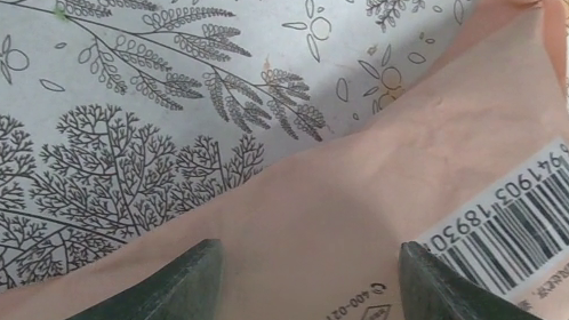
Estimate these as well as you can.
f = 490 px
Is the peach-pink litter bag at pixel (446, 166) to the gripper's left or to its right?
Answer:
right
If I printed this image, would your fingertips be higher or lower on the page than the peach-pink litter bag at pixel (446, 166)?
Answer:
lower
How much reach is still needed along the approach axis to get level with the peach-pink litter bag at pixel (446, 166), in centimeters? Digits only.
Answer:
2.4
